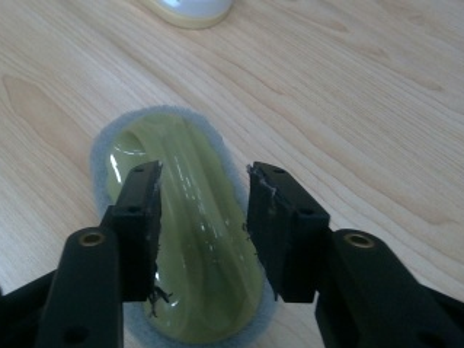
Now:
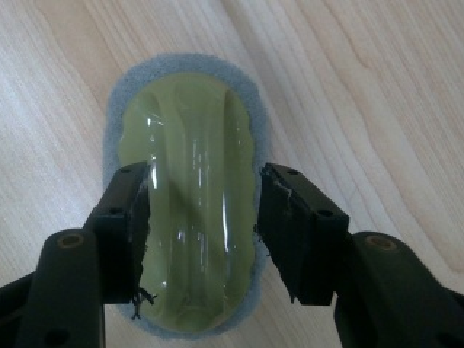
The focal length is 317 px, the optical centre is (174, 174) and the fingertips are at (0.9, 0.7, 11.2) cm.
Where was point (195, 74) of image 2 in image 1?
[158, 113]
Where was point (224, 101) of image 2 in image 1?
[185, 124]
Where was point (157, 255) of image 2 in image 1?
[168, 262]
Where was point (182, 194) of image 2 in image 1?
[177, 204]
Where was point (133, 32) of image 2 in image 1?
[98, 113]
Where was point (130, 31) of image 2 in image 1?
[95, 113]
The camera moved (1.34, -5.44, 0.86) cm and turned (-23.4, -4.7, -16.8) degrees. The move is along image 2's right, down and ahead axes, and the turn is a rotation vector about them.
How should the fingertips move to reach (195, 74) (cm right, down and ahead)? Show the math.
In image 1: (158, 113)
Lens distortion: small
Without the rotation = (158, 113) rotated by (23.4, 4.7, 16.8) degrees = (227, -39)
Shift in y = -39 - 74 = -113 px
Pixels from centre = -39 - 174 = -213 px
Depth = (focal length · move down - pixels from centre · move ahead) / shift = (317 · (-5.44) - (-213) · 0.86) / (-113) = (-1724.48 - (-183.18)) / (-113) = -1541.3 / (-113) = 13.6 cm
Right of the camera = (x - centre x) · depth / focal length = (195 - 174) · 13.6 / 317 = 0.9 cm
Down from the camera = (y - centre y) · depth / focal length = (74 - 174) · 13.6 / 317 = -4.3 cm
From the fingertips = (right, down, depth) - fingertips = (0.9, -4.3, 13.6) - (0.9, 0.7, 11.2) = (0.0, -5.0, 2.4) cm
Between the fingers? no
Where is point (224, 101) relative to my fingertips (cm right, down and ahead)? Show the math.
In image 1: (185, 124)
Lens distortion: small
Without the rotation = (185, 124) rotated by (23.4, 4.7, 16.8) degrees = (253, -15)
Shift in y = -15 - 101 = -116 px
Pixels from centre = -15 - 174 = -189 px
Depth = (focal length · move down - pixels from centre · move ahead) / shift = (317 · (-5.44) - (-189) · 0.86) / (-116) = (-1724.48 - (-162.54)) / (-116) = -1561.94 / (-116) = 13.5 cm
Right of the camera = (x - centre x) · depth / focal length = (224 - 174) · 13.5 / 317 = 2.1 cm
Down from the camera = (y - centre y) · depth / focal length = (101 - 174) · 13.5 / 317 = -3.1 cm
From the fingertips = (right, down, depth) - fingertips = (2.1, -3.1, 13.5) - (0.9, 0.7, 11.2) = (1.2, -3.8, 2.3) cm
Between the fingers? no
